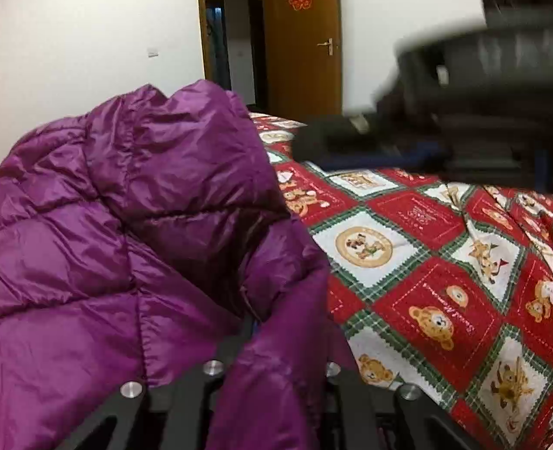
camera depth of the spot at <258, 196>: 13.0 centimetres
larger camera distance the spot at <454, 193> or the spot at <489, 327>: the spot at <454, 193>
the spot at <407, 415> distance from lens: 5.2 centimetres
the spot at <424, 418> observed depth: 5.0 centimetres
the spot at <271, 121> camera range: 64.2 centimetres
the spot at <377, 234> z distance from camera: 23.6 centimetres
